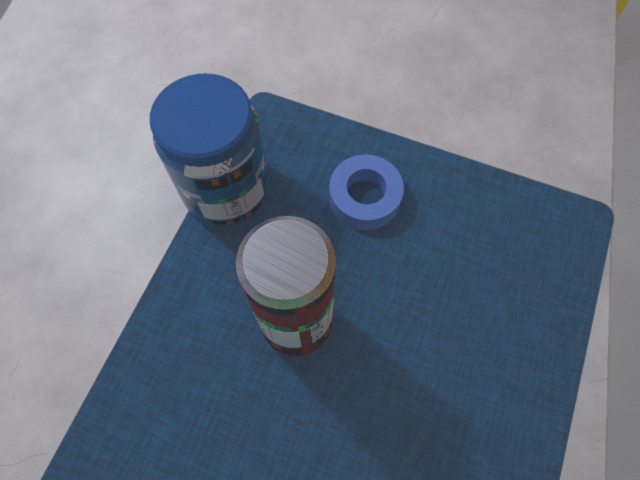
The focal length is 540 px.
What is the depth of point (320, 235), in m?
0.289
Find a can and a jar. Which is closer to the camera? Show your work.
Can: pixel (289, 282), depth ≈ 27.9 cm
Jar: pixel (211, 147), depth ≈ 34.7 cm
Depths: 27.9 < 34.7
Closer to the camera: can
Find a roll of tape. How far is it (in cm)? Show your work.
Position in the image: (373, 174)
Opposite edges: (366, 155), (366, 229)
Apparent size = 229 − 155 = 74 px
True size ≈ 6.2 cm
Depth = focal length × true size / apparent size = 540 × 6.2 / 74 = 45.2 cm
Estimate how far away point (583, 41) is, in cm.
51.2
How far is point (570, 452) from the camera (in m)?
0.371
